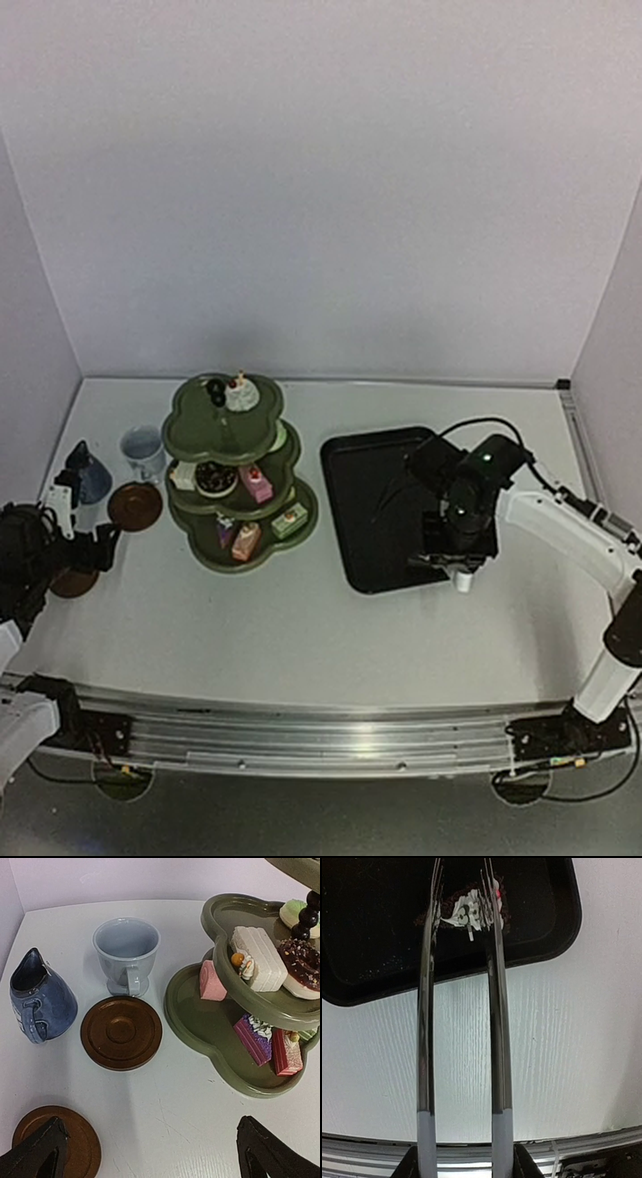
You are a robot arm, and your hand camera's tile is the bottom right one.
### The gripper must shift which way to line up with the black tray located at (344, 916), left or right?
left

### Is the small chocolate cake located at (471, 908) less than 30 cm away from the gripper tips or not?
yes

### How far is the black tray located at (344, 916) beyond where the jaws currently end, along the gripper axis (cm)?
roughly 17.0 cm

